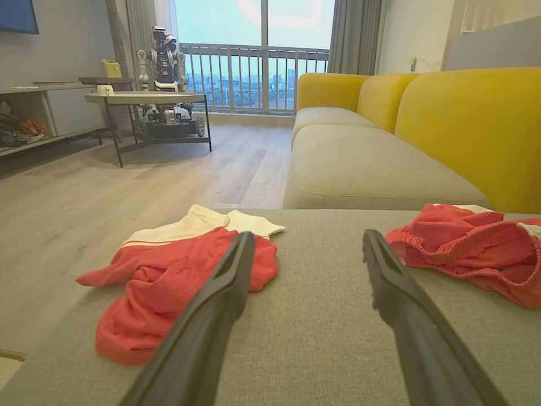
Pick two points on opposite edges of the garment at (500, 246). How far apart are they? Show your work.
Actual size ≈ 8.0 cm
Endpoints: (489, 290), (508, 221)
Apparent size = √((508 − 489)² + (290 − 221)²) = 72 px
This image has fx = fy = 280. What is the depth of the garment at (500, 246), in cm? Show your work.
Distance from the camera = focal length × actual size ÷ apparent size = 280 × 8.0 ÷ 72 = 31.1 cm
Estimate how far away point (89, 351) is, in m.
0.247
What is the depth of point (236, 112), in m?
3.905
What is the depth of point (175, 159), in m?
2.104
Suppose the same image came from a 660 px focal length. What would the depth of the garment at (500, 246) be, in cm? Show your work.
Distance from the camera = focal length × actual size ÷ apparent size = 660 × 8.0 ÷ 72 = 73.3 cm
